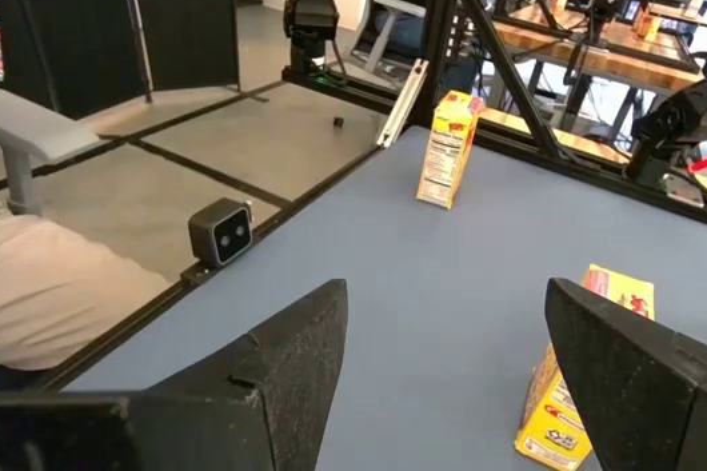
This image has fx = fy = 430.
(1) Looking at this frame, should the TCP go left to align with the yellow box at (459, 110)? Yes or no?
Solution: no
(2) Find the distance between the yellow box at (459, 110) and the camera. A rough figure will do.
Solution: 19in.
